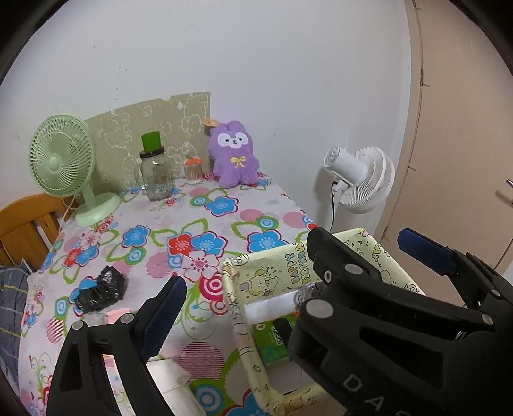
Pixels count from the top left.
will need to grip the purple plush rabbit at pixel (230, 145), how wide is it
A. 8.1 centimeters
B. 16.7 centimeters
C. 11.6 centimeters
C
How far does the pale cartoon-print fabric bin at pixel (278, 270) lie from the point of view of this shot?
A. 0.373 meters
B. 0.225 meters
B
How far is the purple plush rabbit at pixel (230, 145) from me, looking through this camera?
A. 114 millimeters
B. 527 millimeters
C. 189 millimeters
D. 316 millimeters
B
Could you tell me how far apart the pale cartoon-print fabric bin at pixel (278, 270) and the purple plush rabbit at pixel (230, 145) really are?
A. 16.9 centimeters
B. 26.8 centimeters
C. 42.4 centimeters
C
